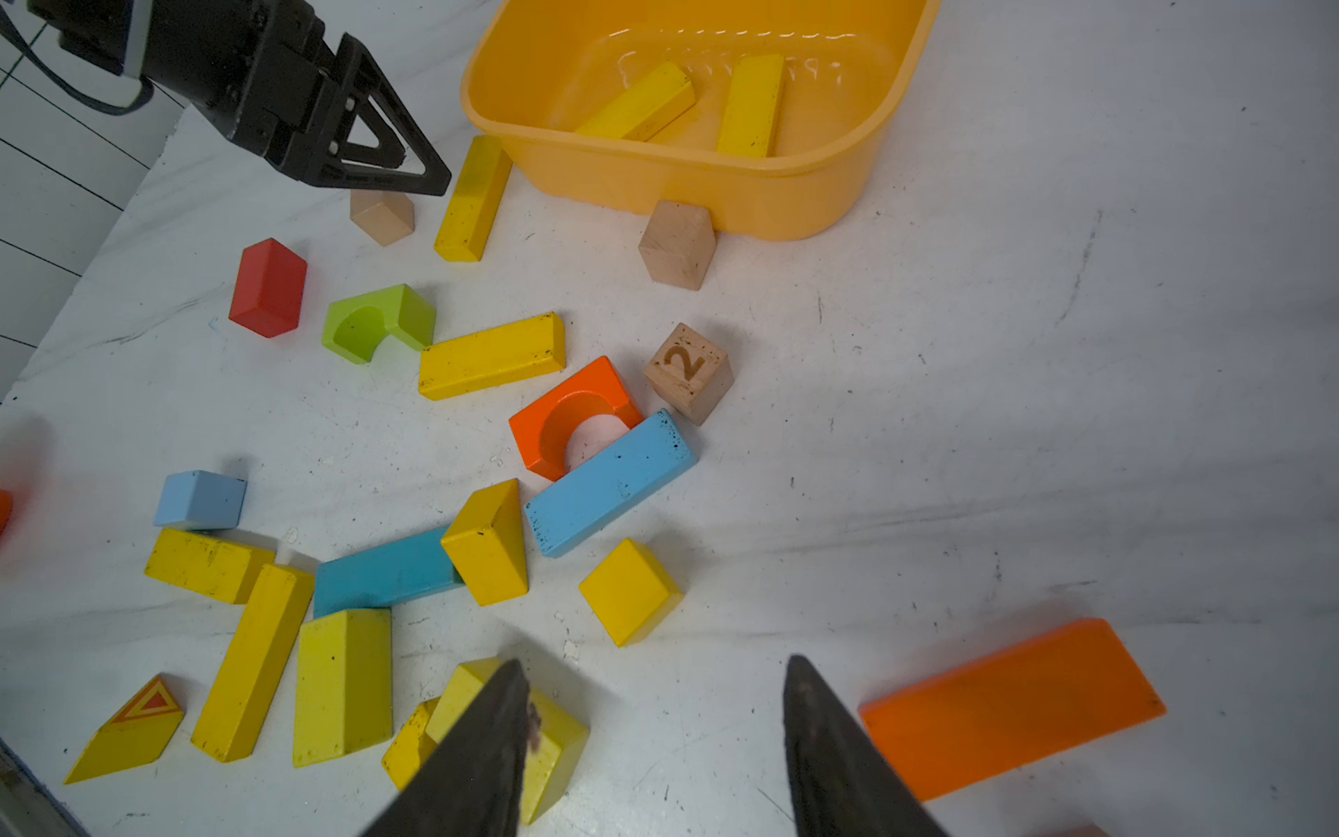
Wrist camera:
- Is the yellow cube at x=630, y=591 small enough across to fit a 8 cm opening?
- Yes
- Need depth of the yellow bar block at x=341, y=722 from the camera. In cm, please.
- Around 21.5 cm
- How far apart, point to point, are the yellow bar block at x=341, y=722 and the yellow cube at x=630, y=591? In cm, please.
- Around 14.8 cm
